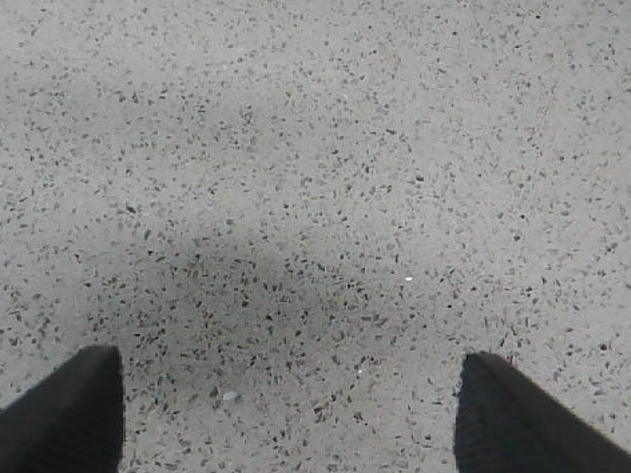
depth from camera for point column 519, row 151 283 millimetres
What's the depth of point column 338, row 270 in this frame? 257 millimetres
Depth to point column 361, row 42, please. 295 millimetres
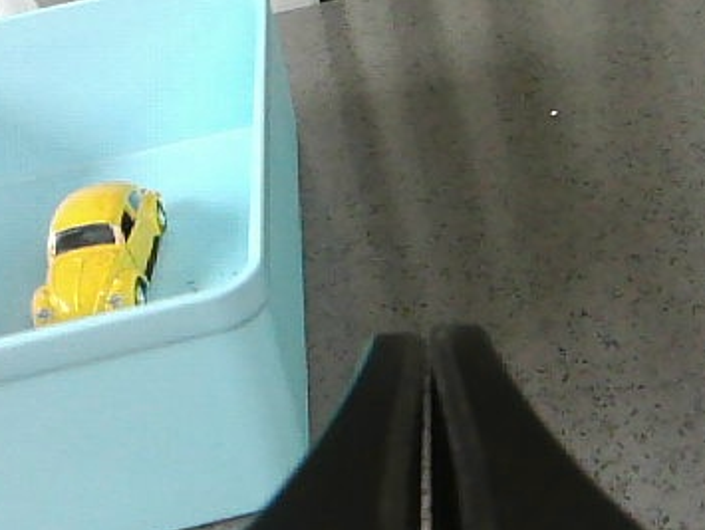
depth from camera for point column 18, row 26 565 millimetres
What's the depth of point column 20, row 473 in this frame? 328 millimetres
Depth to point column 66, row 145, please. 608 millimetres
